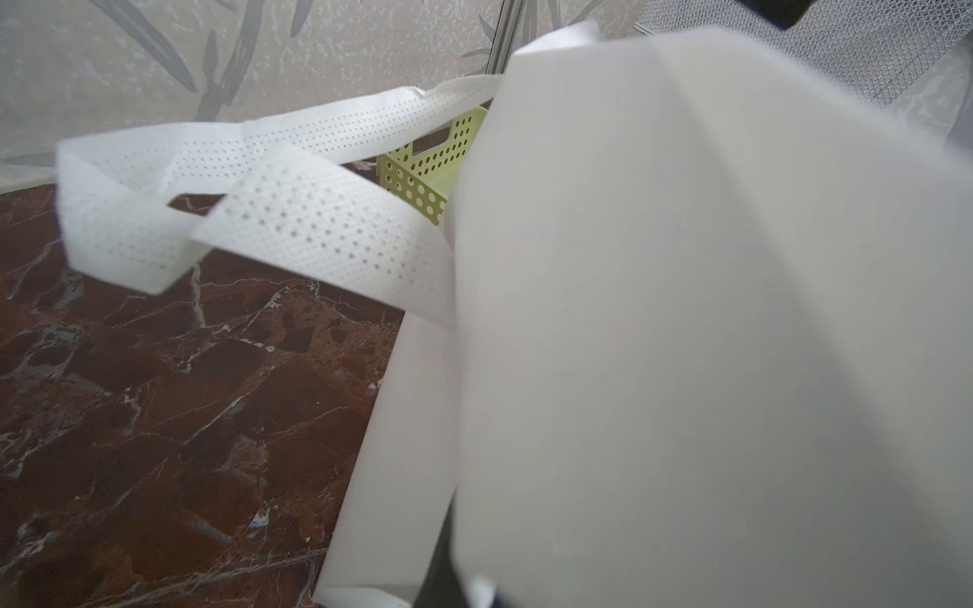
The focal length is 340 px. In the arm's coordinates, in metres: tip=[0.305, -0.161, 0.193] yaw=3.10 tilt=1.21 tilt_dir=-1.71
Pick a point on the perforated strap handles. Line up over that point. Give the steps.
Perforated strap handles: at (315, 226)
Going straight down, the gripper lands at: (411, 571)
Offset right in the image ≈ -0.049 m
Offset up in the image ≈ 0.029 m
Image right, in the arm's axes = (cos(yaw), sin(yaw)) = (cos(3.10), sin(3.10)) = (-0.999, 0.042)
Image up, in the arm's axes = (-sin(yaw), cos(yaw)) = (-0.042, -0.999)
Move = offset right × image right + offset up × image up = -0.049 × (-0.999, 0.042) + 0.029 × (-0.042, -0.999) = (0.048, -0.031) m
Target = tip + move = (0.305, -0.161) + (0.048, -0.031) = (0.353, -0.192) m
Distance to move = √(0.048² + (-0.031)²) = 0.057 m
Lined up before moving (within 0.02 m)? 0.057 ≥ 0.02, so no
